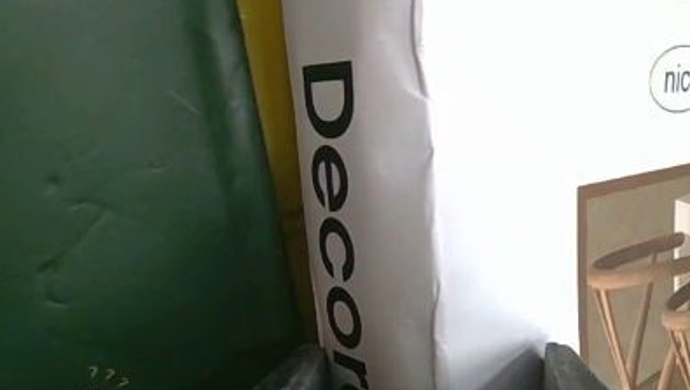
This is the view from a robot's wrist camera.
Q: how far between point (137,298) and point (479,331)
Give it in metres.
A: Roughly 0.062 m.
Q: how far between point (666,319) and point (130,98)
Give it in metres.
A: Roughly 0.122 m.
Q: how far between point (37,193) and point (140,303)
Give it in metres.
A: Roughly 0.025 m.
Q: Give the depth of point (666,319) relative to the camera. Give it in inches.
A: Roughly 6.5 in.
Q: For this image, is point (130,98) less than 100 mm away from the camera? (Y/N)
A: N.
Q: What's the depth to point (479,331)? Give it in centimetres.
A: Roughly 13.0 cm.
